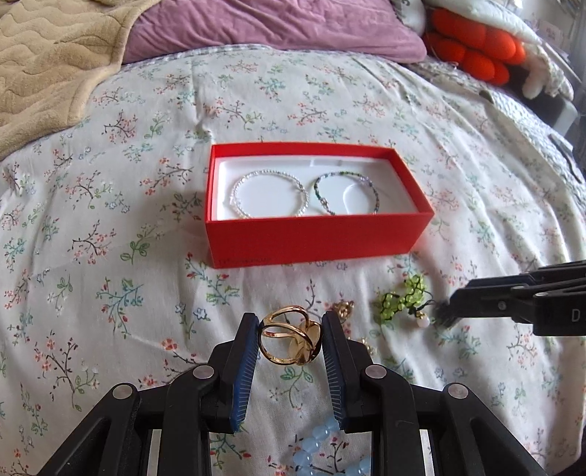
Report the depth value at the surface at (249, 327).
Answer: Looks like 10.3 centimetres.
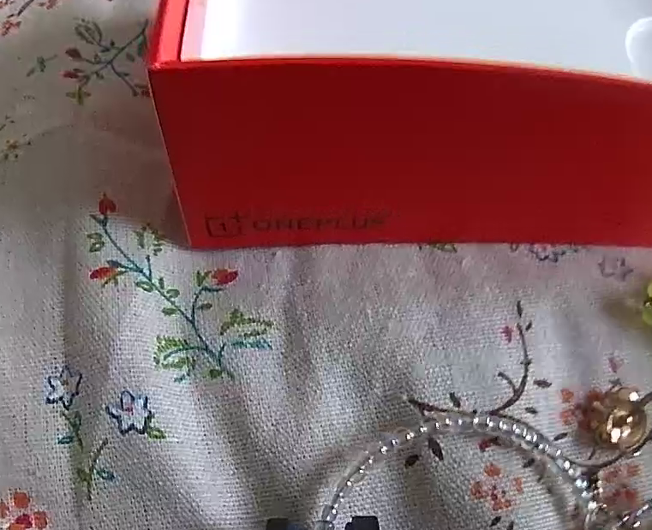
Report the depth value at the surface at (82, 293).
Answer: Looks like 13.6 centimetres.
